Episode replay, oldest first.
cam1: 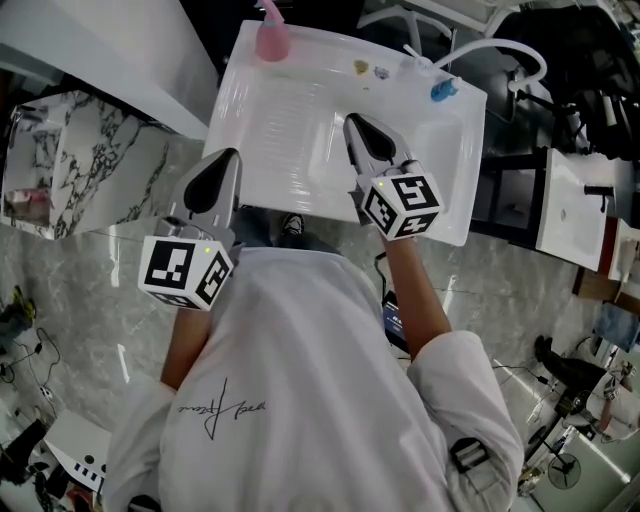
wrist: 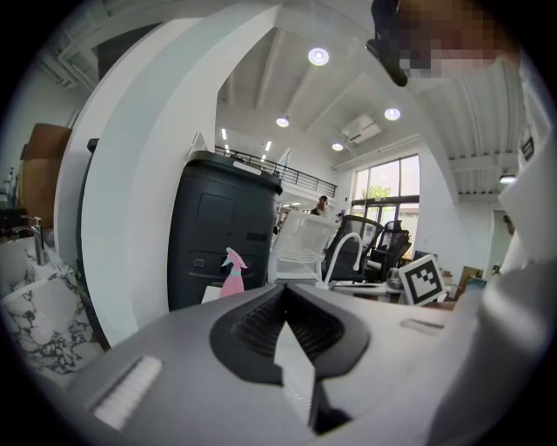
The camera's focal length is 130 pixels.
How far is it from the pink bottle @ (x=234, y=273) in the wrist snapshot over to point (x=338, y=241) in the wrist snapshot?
0.91 m

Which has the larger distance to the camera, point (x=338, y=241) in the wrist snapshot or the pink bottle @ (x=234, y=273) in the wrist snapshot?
point (x=338, y=241) in the wrist snapshot

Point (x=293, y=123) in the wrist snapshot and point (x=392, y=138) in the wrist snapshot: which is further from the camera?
point (x=293, y=123) in the wrist snapshot

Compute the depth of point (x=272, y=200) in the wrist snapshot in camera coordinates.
0.71 m

